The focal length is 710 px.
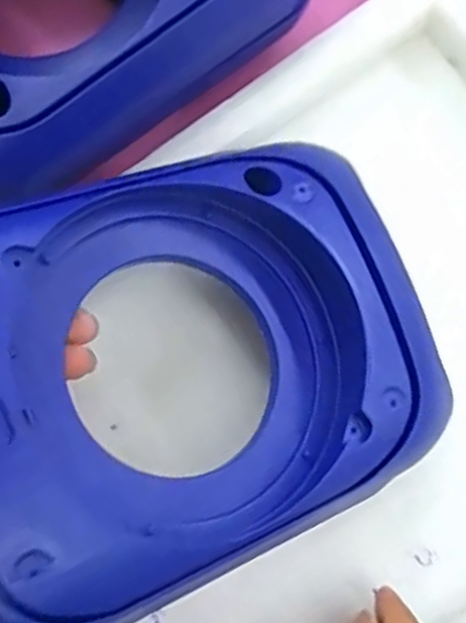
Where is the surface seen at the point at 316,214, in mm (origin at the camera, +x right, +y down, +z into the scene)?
(36, -42, 314)

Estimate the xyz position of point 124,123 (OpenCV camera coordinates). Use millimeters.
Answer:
(-55, -95, 357)

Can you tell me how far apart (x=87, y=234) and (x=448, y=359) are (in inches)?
8.35

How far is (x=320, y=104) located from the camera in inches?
15.42

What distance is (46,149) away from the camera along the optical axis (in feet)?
1.11

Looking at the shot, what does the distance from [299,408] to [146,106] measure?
0.17 meters

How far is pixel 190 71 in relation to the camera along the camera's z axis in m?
0.35

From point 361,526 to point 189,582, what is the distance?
4.62 inches

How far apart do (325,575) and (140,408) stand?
0.405ft

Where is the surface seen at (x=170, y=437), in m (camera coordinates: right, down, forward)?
(-0.033, 0.066, 0.366)

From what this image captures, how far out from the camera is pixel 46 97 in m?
0.32

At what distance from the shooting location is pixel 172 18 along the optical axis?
32.8 centimetres

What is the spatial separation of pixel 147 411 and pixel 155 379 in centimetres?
1.7

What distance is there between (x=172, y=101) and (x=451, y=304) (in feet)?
0.61

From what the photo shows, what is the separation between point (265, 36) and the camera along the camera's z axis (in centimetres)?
37.2

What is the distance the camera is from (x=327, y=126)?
39.4 cm

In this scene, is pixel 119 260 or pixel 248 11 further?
pixel 248 11

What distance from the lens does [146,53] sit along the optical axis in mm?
329

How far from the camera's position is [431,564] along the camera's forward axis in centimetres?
34.7
